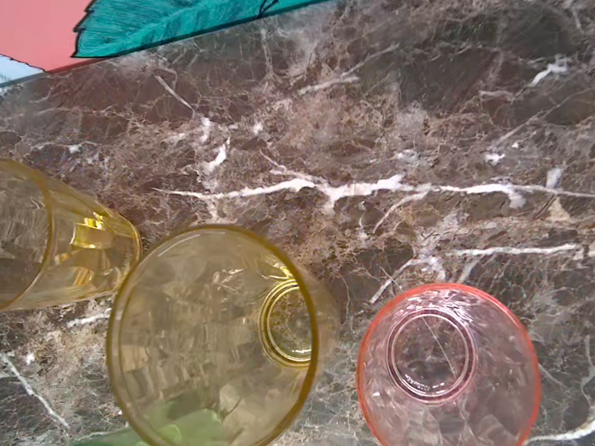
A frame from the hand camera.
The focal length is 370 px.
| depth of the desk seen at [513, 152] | 25.2 cm |
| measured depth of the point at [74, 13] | 33.0 cm |
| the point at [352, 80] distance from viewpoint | 29.3 cm |
